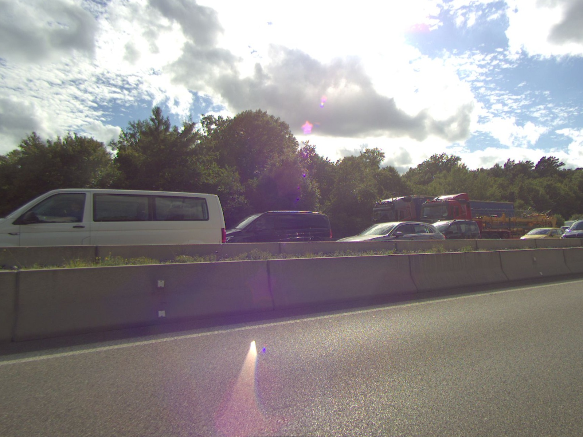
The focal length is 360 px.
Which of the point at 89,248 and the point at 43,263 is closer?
the point at 43,263

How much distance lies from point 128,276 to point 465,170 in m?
63.5

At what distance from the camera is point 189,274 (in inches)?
220

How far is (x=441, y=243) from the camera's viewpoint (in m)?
10.6

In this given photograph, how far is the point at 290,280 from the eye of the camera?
6.43 m

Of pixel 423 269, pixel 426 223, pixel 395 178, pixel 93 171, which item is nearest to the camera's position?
pixel 423 269

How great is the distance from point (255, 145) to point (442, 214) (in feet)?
124

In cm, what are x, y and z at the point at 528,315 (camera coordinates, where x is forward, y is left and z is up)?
(596, -393, -155)

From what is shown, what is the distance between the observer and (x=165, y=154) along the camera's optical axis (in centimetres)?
3660

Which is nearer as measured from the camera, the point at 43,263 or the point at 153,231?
the point at 43,263

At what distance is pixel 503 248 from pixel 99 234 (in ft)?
33.2

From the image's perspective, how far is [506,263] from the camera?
9.95m

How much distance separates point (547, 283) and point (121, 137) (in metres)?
73.6

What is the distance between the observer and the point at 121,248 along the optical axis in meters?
6.19

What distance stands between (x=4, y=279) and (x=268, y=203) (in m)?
33.2

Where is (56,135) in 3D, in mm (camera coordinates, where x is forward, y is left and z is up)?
(28927, 18987, 6464)

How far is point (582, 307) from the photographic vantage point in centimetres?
650

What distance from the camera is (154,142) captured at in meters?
39.7

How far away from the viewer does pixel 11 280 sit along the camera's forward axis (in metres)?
4.40

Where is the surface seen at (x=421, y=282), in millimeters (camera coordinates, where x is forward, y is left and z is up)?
(7969, -2887, -1370)

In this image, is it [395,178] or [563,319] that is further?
[395,178]

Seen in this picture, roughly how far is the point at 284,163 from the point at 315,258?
36371 millimetres

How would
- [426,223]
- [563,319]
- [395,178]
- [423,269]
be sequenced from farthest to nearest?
1. [395,178]
2. [426,223]
3. [423,269]
4. [563,319]
